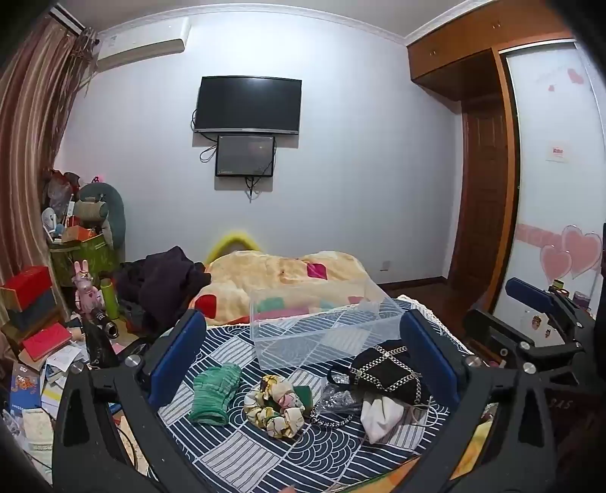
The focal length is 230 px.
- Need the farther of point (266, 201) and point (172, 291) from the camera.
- point (266, 201)
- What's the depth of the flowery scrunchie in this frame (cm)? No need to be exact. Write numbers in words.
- twenty-four centimetres
